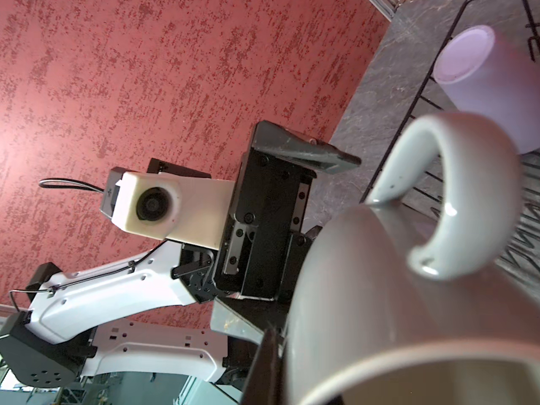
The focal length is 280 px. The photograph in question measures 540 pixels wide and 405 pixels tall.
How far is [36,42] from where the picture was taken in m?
0.531

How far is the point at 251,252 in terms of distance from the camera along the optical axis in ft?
0.703

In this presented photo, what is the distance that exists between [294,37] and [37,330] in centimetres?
67.6

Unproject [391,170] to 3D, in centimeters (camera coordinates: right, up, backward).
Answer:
(4.4, 1.1, -9.9)

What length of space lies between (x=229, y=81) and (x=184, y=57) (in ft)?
0.342

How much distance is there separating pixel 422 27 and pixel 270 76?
0.340 m

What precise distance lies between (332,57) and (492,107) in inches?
20.02

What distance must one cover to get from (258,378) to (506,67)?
0.326 m

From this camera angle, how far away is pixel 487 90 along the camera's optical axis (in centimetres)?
26.0

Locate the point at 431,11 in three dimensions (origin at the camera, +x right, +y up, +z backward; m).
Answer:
(0.332, 0.365, -0.543)

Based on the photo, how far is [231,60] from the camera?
2.093ft

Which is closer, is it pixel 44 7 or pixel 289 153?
pixel 289 153

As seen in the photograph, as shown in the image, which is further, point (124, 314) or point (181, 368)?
point (181, 368)

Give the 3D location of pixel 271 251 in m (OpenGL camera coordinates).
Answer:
(0.002, -0.035, -0.220)

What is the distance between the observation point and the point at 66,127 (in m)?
0.594

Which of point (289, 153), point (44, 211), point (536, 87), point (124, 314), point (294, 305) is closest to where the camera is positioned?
point (294, 305)

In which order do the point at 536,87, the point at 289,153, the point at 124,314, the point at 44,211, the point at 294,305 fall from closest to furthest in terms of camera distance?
the point at 294,305 → the point at 289,153 → the point at 536,87 → the point at 124,314 → the point at 44,211

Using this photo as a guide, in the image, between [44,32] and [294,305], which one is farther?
[44,32]

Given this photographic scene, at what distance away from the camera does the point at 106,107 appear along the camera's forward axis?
1.971ft

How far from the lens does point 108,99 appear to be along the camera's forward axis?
597mm

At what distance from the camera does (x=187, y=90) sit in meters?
0.633

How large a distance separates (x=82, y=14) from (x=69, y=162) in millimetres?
271

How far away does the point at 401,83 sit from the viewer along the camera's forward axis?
21.73 inches
